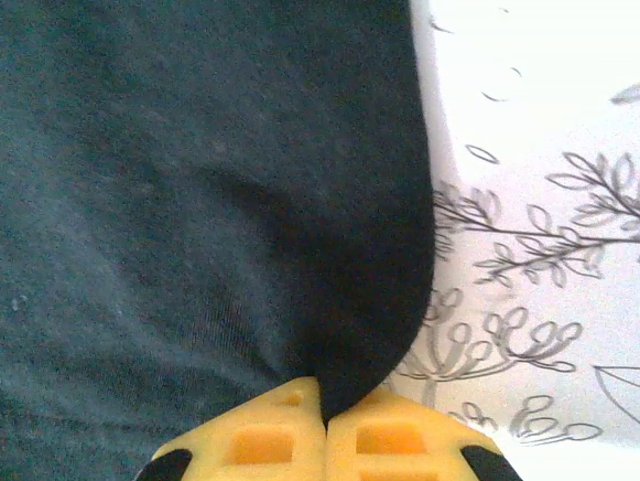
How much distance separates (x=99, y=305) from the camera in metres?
0.106

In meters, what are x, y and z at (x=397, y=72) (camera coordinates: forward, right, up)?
(0.072, 0.013, 0.028)

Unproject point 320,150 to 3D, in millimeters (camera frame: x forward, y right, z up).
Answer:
(79, 0, 16)

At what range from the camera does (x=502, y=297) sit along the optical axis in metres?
0.080

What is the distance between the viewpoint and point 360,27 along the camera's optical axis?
2.78 inches

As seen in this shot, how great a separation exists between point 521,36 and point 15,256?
0.125m

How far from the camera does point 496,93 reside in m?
0.068

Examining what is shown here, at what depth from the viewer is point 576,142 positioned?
0.067 metres

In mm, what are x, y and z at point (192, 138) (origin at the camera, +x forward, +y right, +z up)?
(86, -26, 20)

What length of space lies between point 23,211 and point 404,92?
95 mm

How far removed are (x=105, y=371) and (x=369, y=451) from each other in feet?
0.250

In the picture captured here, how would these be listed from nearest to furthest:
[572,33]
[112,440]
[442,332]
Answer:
[572,33], [442,332], [112,440]

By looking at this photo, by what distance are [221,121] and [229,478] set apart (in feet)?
0.199

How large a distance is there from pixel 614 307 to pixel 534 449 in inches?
1.41

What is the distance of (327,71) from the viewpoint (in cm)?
7.4

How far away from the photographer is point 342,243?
8.4 centimetres

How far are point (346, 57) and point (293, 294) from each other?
0.151 feet

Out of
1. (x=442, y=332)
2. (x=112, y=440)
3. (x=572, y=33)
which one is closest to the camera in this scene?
(x=572, y=33)

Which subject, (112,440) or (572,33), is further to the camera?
(112,440)

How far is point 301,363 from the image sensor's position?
9.2cm

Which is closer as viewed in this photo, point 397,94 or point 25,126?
point 397,94

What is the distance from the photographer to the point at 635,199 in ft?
0.218
